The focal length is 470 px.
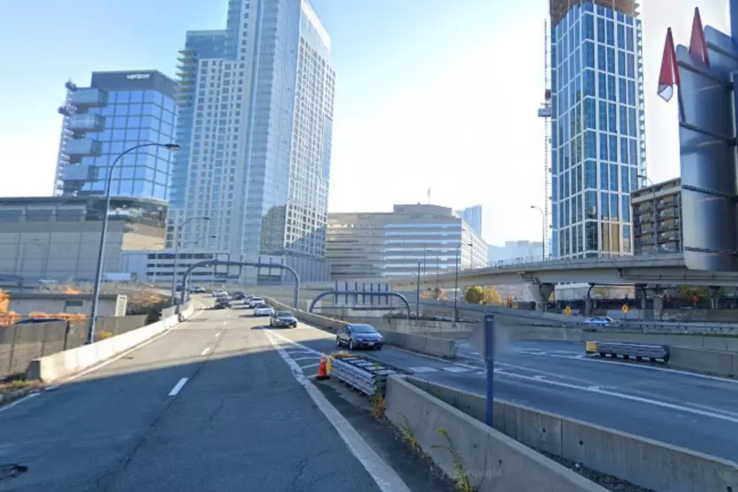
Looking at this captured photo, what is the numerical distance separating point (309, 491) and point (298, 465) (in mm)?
1018

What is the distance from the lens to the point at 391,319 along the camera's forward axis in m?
55.2

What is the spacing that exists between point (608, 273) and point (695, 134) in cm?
5512

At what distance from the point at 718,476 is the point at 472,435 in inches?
94.5

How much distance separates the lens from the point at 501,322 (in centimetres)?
655

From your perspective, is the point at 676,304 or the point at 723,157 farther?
the point at 676,304

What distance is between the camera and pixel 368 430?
8.55m

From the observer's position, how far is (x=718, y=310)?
60750mm

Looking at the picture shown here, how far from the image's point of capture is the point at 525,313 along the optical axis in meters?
62.5

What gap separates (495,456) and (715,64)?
4.08 m

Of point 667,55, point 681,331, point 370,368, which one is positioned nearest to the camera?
point 667,55

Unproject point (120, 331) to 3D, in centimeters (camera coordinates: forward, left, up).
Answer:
(2911, 1551, -535)

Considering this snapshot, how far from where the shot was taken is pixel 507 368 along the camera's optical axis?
18.7m

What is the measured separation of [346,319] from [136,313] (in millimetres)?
29175

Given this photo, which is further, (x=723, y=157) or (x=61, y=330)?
(x=61, y=330)

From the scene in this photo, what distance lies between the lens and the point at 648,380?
15.8m

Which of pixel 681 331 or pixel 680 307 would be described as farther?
pixel 680 307

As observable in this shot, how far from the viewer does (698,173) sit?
338 cm

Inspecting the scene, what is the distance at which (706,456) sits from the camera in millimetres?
4543

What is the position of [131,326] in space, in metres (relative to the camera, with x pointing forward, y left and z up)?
(31.28, 15.91, -5.40)

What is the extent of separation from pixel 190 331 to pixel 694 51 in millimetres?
37479

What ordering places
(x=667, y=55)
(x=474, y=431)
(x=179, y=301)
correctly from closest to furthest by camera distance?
(x=667, y=55) < (x=474, y=431) < (x=179, y=301)

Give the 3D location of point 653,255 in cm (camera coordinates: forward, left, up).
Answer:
(4659, -2835, -90)
